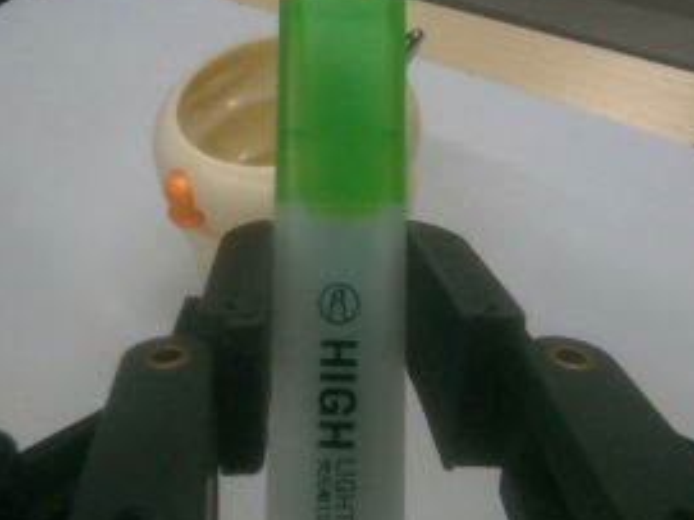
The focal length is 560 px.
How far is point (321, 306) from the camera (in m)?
0.08
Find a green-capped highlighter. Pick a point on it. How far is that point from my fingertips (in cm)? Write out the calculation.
Where the fingertips would meet: at (332, 260), depth ≈ 11.2 cm
Green-capped highlighter: at (339, 190), depth ≈ 8.0 cm
Forward = object depth - fingertip depth = 8.0 - 11.2 = -3.2 cm
Right of the fingertips ≈ -0.2 cm
Down from the fingertips ≈ -1.2 cm
Distance = √(forward² + right² + down²) = √((-3.2)² + (-0.2)² + (-1.2)²) = 3.4 cm
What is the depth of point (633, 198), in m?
0.28
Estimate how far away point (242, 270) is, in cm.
7.9
